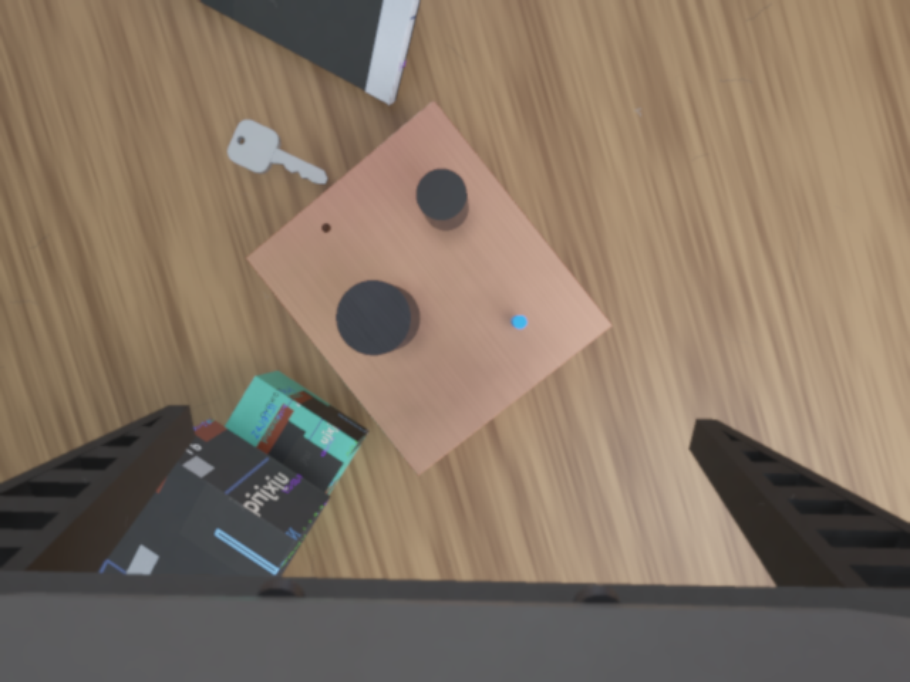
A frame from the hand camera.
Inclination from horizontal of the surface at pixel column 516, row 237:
0 degrees
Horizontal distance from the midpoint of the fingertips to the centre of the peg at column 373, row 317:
3.8 cm
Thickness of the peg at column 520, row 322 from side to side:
0.5 cm
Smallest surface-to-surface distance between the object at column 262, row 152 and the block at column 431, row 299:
1.2 cm
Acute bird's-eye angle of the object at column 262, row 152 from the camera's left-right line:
26 degrees
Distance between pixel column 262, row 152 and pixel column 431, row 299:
10.7 cm
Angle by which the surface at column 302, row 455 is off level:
0 degrees
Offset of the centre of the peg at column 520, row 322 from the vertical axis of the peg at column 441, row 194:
5.3 cm
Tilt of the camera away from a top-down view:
4 degrees
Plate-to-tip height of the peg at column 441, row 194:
2.2 cm
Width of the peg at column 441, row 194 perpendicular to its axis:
1.8 cm
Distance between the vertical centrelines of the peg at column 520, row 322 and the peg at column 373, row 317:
5.2 cm
